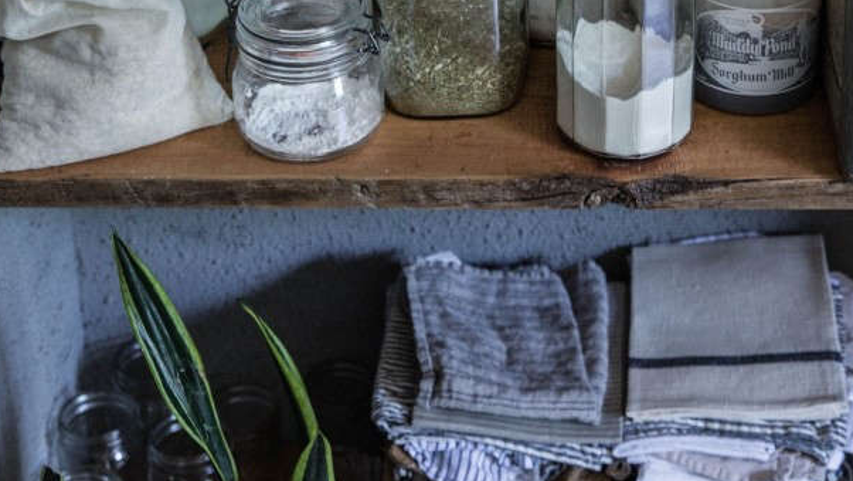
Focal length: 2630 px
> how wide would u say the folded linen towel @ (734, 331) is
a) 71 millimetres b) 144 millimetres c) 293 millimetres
b
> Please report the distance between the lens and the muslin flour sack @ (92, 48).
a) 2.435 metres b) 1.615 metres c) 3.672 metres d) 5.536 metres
b
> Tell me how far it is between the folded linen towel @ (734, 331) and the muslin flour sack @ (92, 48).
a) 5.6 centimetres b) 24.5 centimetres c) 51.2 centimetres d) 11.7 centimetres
c
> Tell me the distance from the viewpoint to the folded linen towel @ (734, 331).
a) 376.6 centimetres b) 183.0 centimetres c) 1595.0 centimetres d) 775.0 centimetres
b
